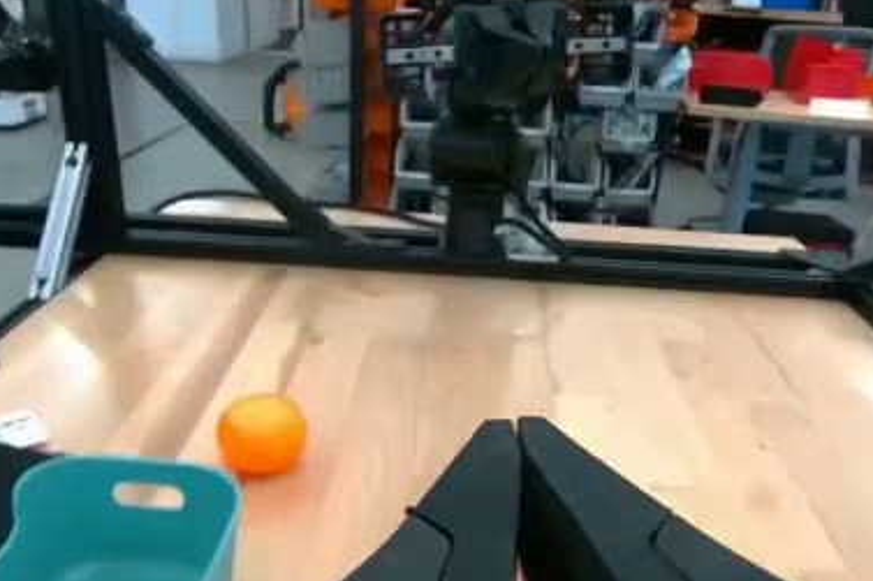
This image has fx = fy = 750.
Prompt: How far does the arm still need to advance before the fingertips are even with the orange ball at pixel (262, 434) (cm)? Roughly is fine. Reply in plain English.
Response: The approach depth from the fingertips to the orange ball at pixel (262, 434) is about 28 cm.

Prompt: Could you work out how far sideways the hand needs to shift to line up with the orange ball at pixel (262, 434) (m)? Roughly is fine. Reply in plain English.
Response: The lateral move that lines the hand up with the orange ball at pixel (262, 434) is 0.11 m to the left.

